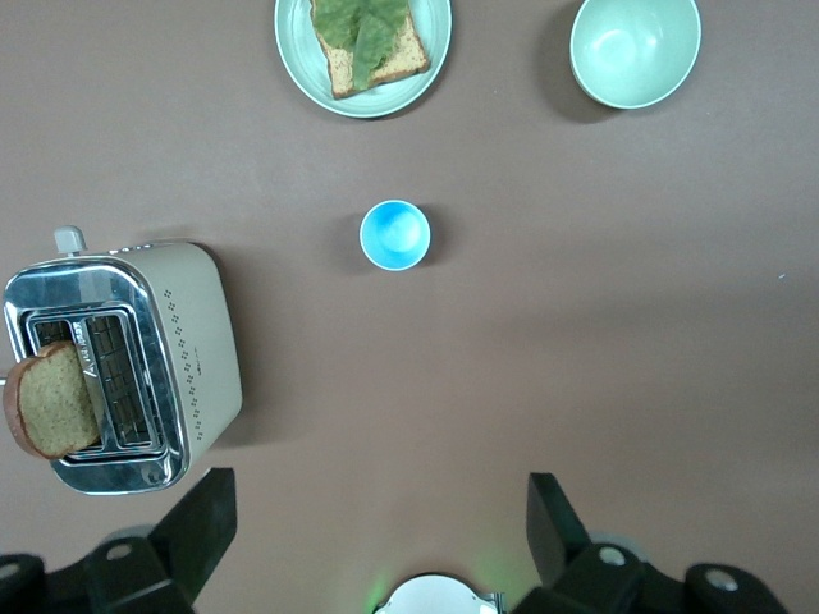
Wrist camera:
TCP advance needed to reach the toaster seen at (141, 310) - 31.4 centimetres
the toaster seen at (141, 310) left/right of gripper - left
